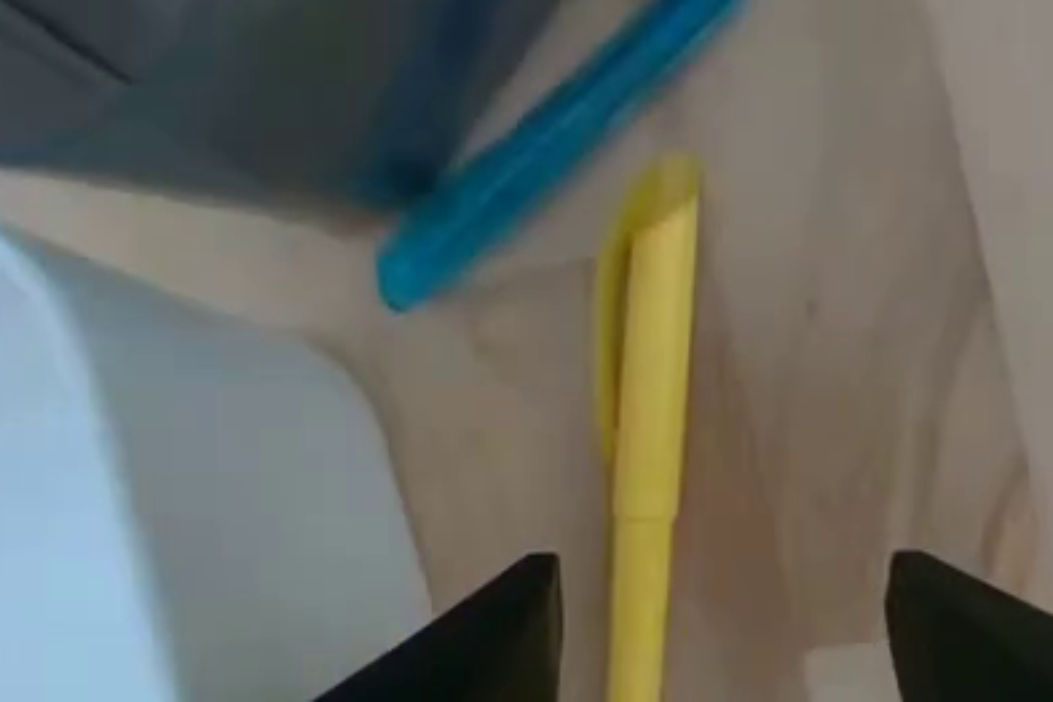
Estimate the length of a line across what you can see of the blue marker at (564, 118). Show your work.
Physical span ≈ 1.3 cm
Edge pixels: (545, 96), (594, 153)
Apparent span = √((594 − 545)² + (153 − 96)²) = 75 px
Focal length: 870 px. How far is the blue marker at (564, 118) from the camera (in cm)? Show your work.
Distance = focal length × physical span / apparent span = 870 × 1.3 / 75 = 15.1 cm
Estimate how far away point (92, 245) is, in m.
0.166
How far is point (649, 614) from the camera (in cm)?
15.3
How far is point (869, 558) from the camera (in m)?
0.157
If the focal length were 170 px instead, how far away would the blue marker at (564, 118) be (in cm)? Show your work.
Distance = focal length × physical span / apparent span = 170 × 1.3 / 75 = 2.9 cm
